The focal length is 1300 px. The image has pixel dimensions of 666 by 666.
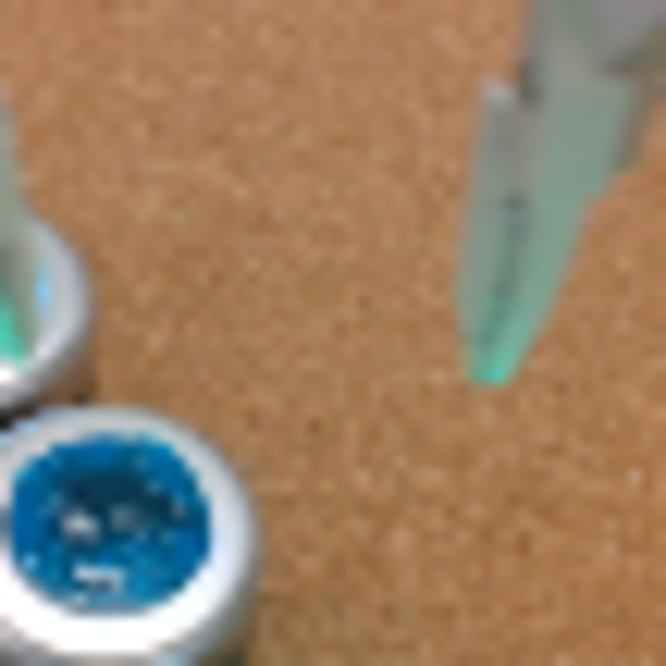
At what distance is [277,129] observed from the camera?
0.413 meters

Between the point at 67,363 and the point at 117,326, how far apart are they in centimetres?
4.9

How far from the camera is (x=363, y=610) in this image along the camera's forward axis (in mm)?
311

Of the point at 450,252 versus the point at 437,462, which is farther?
the point at 450,252

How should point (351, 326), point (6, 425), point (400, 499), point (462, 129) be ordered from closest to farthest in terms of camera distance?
point (6, 425), point (400, 499), point (351, 326), point (462, 129)

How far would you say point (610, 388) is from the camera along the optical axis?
0.366 m

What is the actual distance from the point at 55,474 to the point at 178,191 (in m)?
0.133

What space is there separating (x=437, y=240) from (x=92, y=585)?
0.556ft

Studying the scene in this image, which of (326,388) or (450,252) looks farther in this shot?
(450,252)

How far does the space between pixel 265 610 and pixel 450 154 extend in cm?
17.4

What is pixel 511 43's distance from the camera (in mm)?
459

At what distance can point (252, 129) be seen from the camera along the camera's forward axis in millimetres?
411

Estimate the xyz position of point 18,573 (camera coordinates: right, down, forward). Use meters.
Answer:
(-0.064, 0.049, 0.265)

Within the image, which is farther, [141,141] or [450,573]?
[141,141]

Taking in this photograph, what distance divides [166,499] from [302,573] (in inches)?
1.97

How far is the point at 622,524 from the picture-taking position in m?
0.338

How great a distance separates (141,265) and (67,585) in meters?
0.125

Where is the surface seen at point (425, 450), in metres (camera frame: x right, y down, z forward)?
(0.024, 0.031, 0.343)

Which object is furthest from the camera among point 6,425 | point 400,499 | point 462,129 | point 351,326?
point 462,129

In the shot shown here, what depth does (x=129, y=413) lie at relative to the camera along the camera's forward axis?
0.961 ft

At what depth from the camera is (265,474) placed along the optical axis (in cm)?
33.1

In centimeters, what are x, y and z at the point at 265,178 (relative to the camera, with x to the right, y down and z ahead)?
(-2.1, -4.8, 39.8)

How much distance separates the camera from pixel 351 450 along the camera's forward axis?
340mm
